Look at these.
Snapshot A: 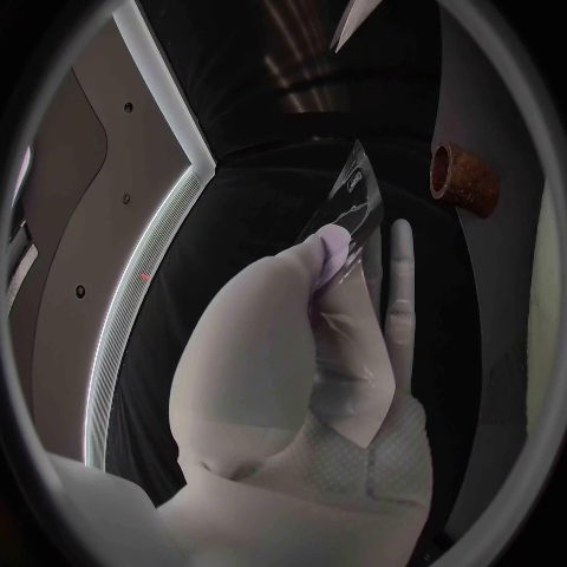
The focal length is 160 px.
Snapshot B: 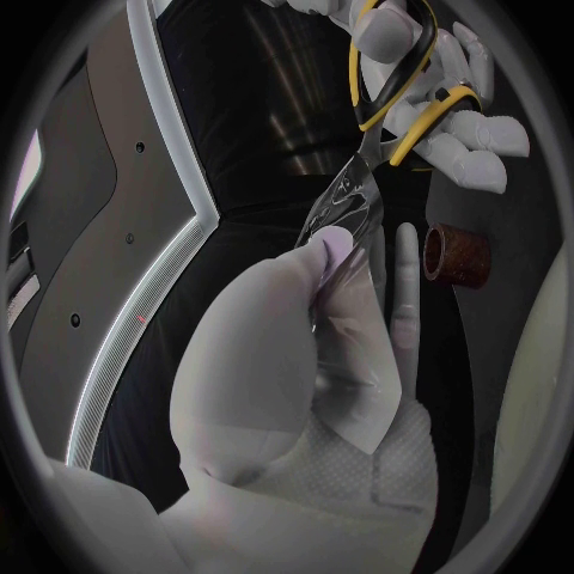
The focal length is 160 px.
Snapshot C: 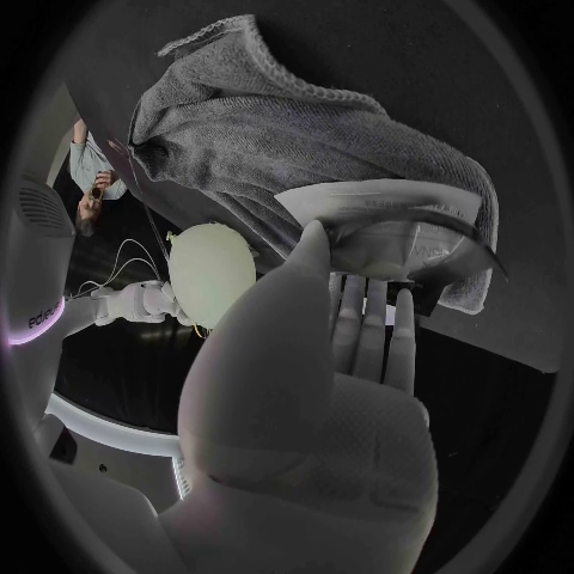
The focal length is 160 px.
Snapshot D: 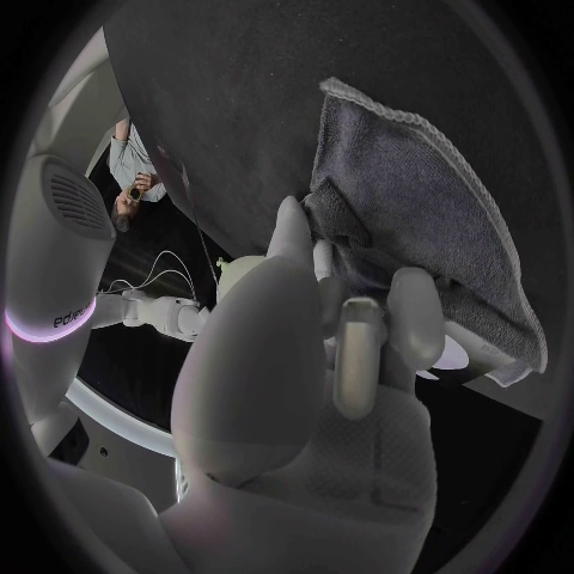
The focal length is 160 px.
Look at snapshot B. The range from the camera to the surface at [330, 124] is 66.5 centimeters.
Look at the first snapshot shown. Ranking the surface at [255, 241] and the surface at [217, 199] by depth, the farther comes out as the surface at [217, 199].
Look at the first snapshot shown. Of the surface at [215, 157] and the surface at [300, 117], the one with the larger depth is the surface at [215, 157].
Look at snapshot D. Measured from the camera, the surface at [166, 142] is 15.4 centimeters away.
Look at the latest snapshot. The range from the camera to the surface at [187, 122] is 10.6 centimeters.
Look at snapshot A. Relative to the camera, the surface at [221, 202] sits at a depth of 98.8 centimeters.
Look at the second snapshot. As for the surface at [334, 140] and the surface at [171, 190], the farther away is the surface at [171, 190].
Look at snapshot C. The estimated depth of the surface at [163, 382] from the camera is 98.4 centimeters.
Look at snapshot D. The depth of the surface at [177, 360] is 104.0 centimeters.
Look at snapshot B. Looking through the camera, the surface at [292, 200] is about 106.0 centimeters away.
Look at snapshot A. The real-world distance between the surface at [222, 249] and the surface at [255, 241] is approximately 19.5 centimeters.
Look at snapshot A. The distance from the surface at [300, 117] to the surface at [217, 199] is 69.9 centimeters.
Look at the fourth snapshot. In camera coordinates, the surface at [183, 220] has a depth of 103.0 centimeters.
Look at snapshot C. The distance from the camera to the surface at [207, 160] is 11.7 centimeters.
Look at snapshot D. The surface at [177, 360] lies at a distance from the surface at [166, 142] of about 128.4 centimeters.
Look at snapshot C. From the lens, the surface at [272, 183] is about 11.3 centimeters away.
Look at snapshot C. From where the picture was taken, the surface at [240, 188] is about 12.8 centimeters away.
